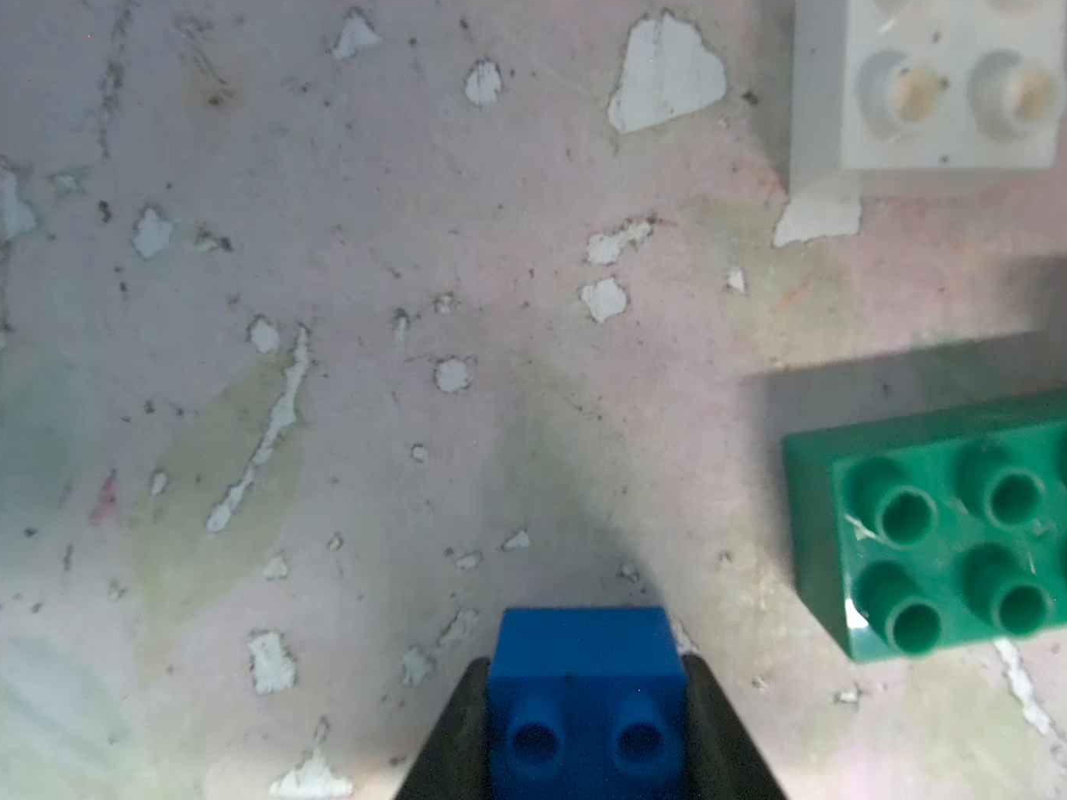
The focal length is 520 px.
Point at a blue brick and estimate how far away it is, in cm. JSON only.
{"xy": [584, 672], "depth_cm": 7.8}
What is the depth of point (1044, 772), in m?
0.10
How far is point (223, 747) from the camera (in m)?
0.10
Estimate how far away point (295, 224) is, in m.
0.09
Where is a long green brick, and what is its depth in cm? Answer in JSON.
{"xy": [967, 517], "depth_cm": 8.1}
